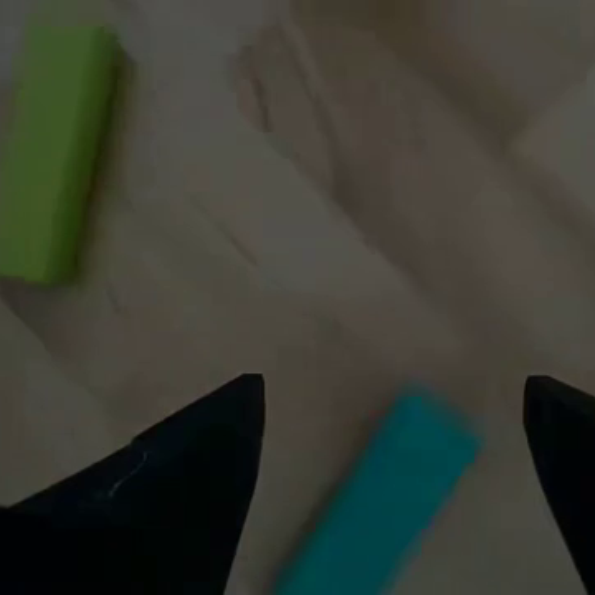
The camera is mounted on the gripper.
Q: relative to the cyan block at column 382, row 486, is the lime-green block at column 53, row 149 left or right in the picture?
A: left
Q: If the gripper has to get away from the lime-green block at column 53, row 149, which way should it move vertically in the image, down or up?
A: down
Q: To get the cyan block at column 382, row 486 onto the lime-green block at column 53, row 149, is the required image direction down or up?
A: up
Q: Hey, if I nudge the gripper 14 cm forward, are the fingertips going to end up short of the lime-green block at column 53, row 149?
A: no
